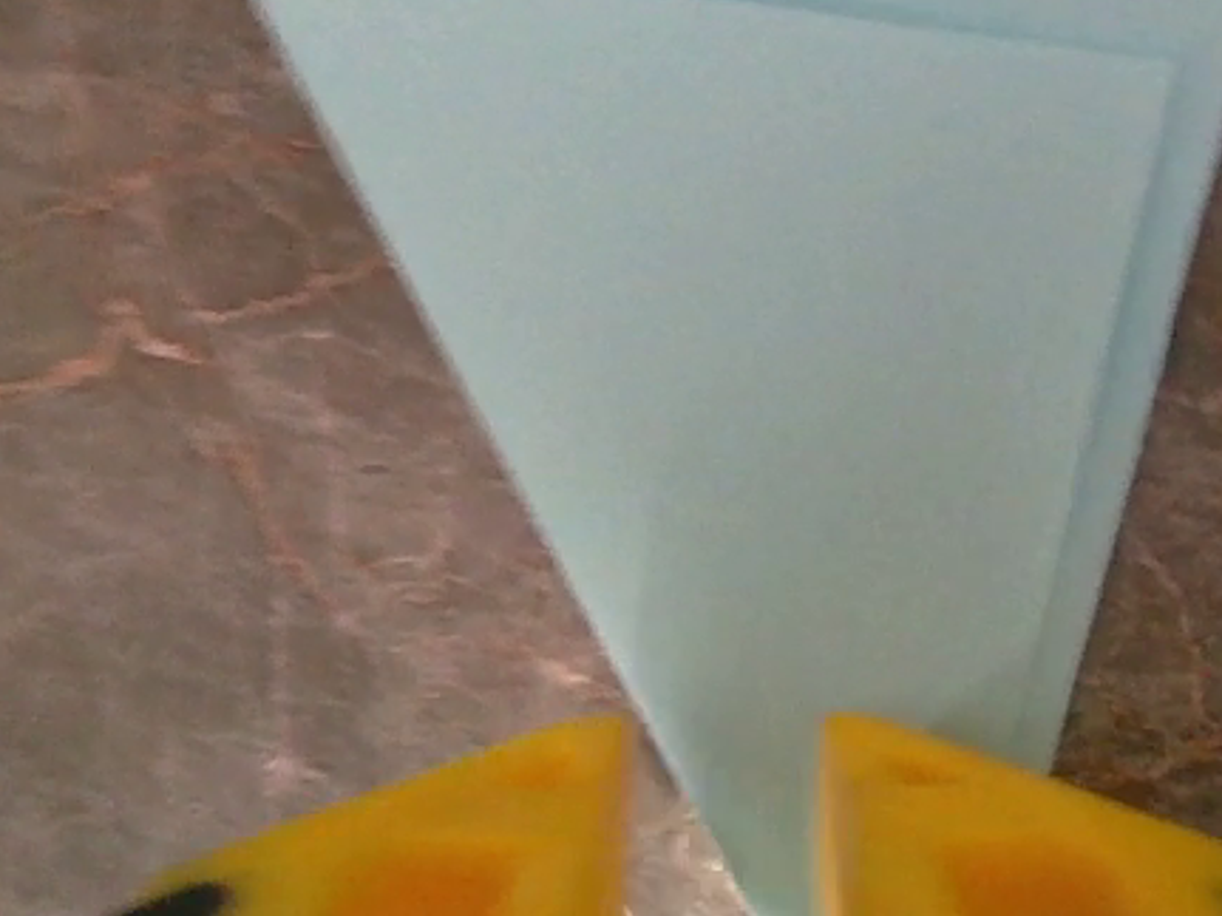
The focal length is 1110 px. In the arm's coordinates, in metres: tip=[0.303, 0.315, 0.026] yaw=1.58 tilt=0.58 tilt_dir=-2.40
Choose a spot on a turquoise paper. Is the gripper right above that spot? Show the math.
Turquoise paper: pixel (764, 46)
Spot straight below the gripper: (755, 741)
Offset right in the image ≈ 0.002 m
Offset up in the image ≈ 0.061 m
Image right, in the arm's axes = (cos(yaw), sin(yaw)) = (cos(1.58), sin(1.58)) = (-0.009, 1.000)
Image up, in the arm's axes = (-sin(yaw), cos(yaw)) = (-1.000, -0.009)
Move = offset right · image right + offset up · image up = 0.002 · (-0.009, 1.000) + 0.061 · (-1.000, -0.009) = (-0.061, 0.001) m
Target = tip + move = (0.303, 0.315) + (-0.061, 0.001) = (0.242, 0.316) m
Length of the move = √((-0.061)² + 0.001²) = 0.061 m
Lined up (within 0.02 m)? 0.061 ≥ 0.02, so no
